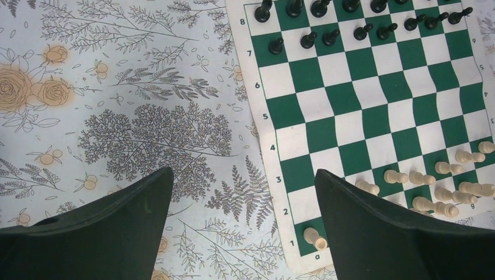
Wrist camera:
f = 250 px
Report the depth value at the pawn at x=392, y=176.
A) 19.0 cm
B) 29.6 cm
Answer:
B
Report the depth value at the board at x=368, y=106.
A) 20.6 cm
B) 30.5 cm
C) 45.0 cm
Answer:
B
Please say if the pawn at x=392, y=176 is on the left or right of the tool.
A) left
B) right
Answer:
B
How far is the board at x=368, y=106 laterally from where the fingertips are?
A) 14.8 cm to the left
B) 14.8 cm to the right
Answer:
B
